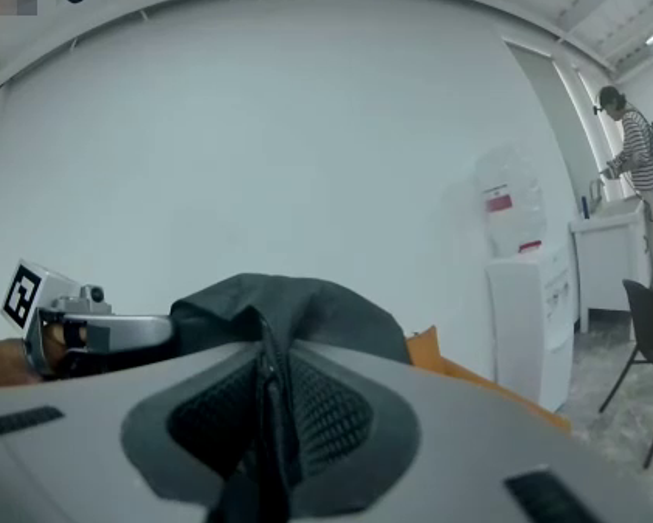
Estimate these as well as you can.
is the spot at pixel 466,62 closer than 0.6m to the camera

No.

Checking: how far is the spot at pixel 407,137 from my camera right now?

1.042m.

Which is closer to where the photo was taken from, the spot at pixel 89,86 or the spot at pixel 200,16?

The spot at pixel 89,86.

How far off is the spot at pixel 120,38 from whoever took this picture?

0.654m.

Estimate how far from the lens the spot at pixel 148,51 is.

0.718m.

Quick one: depth of the spot at pixel 155,103?

0.760m.

